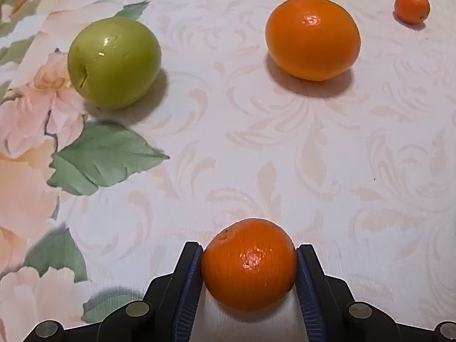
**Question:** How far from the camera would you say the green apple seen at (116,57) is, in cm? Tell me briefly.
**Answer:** The green apple seen at (116,57) appears at a camera distance of 14.0 cm.

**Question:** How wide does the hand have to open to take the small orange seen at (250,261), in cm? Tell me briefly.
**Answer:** For the small orange seen at (250,261), the width is 3.5 cm.

